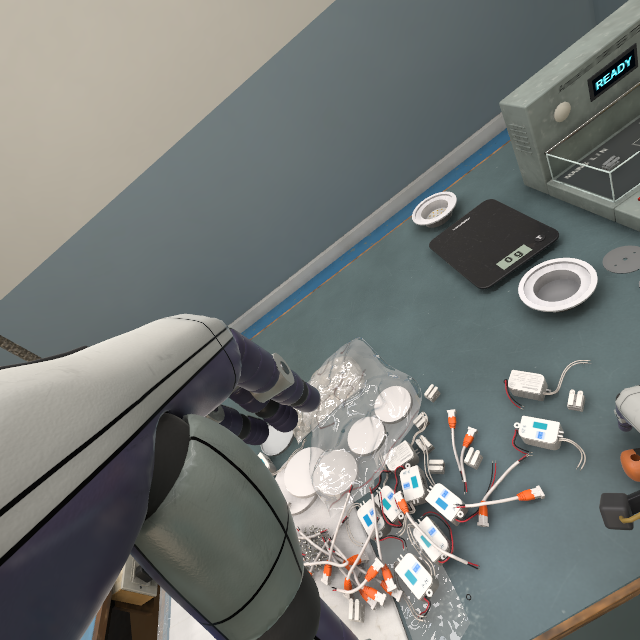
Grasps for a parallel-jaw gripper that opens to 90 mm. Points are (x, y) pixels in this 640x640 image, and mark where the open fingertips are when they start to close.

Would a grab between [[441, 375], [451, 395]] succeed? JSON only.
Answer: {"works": false, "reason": "misses"}

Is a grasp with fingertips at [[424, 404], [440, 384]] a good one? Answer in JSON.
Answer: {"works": true}

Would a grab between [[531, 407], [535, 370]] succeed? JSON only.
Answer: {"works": true}

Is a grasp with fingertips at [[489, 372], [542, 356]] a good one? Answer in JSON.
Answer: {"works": false, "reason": "misses"}

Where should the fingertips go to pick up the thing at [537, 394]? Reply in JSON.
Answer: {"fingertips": [[526, 405], [528, 369]]}

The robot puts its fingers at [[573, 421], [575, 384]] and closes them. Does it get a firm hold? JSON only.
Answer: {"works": true}

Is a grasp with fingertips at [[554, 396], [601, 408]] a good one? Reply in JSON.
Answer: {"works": true}

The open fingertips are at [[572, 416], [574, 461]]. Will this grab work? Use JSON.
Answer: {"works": false, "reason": "blocked"}

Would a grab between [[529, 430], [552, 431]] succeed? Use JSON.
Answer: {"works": false, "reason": "too_narrow"}

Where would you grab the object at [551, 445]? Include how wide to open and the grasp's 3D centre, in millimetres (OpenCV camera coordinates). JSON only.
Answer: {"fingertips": [[542, 456], [543, 415]], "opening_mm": 57, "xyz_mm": [300, 155, 530]}

